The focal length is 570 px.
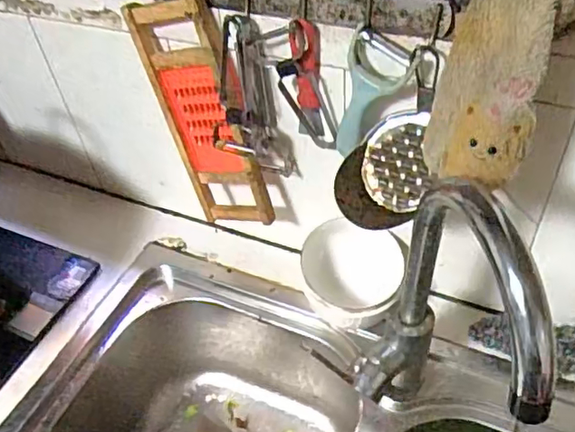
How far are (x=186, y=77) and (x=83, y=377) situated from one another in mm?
372

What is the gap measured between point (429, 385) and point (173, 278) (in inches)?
13.57

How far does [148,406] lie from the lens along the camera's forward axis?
770 millimetres

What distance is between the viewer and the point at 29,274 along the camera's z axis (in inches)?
28.63

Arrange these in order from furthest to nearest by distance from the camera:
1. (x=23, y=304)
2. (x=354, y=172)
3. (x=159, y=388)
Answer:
(x=159, y=388) > (x=23, y=304) > (x=354, y=172)

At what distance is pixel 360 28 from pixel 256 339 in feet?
1.403

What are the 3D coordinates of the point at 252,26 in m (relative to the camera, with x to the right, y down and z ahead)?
(-0.032, -0.172, 0.527)

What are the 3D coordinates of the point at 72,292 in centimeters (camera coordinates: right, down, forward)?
(-27.6, 9.8, 72.6)

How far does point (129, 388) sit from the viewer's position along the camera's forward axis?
2.428 feet

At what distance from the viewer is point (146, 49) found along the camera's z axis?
58.1cm

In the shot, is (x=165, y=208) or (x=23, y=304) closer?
(x=23, y=304)

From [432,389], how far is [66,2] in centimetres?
57.3

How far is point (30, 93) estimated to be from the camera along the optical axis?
767mm

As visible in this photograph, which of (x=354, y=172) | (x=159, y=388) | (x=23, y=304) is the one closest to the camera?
(x=354, y=172)

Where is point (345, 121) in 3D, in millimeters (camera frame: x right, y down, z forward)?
(55, -90, 551)

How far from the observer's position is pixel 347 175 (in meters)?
0.530

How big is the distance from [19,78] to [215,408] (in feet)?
1.715

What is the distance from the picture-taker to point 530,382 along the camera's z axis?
309 millimetres

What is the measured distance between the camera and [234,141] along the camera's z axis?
598 millimetres

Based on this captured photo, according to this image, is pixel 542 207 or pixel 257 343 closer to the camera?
pixel 542 207

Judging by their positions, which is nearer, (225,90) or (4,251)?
(225,90)

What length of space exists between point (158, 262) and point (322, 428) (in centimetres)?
31.6

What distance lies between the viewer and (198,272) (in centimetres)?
73.1
